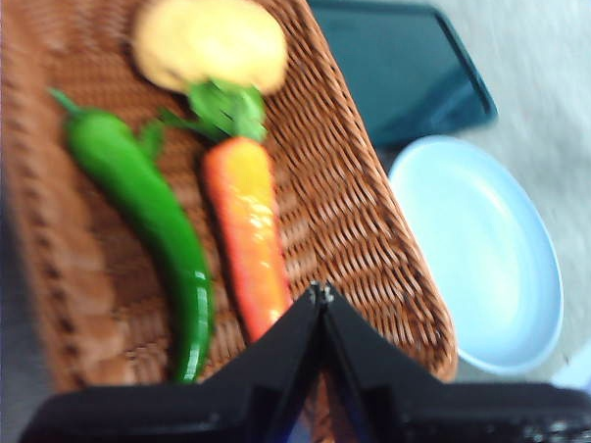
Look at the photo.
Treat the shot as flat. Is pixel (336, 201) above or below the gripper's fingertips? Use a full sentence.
Pixel (336, 201) appears above the gripper's fingertips in the shot.

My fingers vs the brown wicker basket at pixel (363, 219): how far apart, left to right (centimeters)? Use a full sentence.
Compared with the fingertips, the brown wicker basket at pixel (363, 219) sits off to the side by 2.7cm to the right.

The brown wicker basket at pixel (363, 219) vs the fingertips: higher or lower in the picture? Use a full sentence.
In the picture, the brown wicker basket at pixel (363, 219) appears higher than the fingertips.

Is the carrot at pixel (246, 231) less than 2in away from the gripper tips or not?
no

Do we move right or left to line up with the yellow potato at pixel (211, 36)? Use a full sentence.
Aligning the TCP with the yellow potato at pixel (211, 36) requires a shift to the left.

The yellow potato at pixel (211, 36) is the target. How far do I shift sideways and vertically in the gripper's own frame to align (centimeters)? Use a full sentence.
It's 6.1cm to the left and 7.4cm up in the gripper's frame.

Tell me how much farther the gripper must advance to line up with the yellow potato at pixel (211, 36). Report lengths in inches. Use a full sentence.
The forward offset of the yellow potato at pixel (211, 36) from the gripper's fingertips along the gripper's pointing direction is 6.0in.

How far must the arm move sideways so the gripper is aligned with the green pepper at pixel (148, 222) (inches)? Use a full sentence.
The lateral shift required before the jaws line up with the green pepper at pixel (148, 222) is 3.4in to the left.

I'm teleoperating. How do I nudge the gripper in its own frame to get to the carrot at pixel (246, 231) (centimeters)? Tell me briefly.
It's 4.1cm to the left, 2.7cm down and 11.2cm forward.

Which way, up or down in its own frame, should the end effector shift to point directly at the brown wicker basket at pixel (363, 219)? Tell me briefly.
It's down.

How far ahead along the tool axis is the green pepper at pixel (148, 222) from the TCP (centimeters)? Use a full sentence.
The forward distance from the fingertips along the approach axis to the green pepper at pixel (148, 222) is 9.4cm.

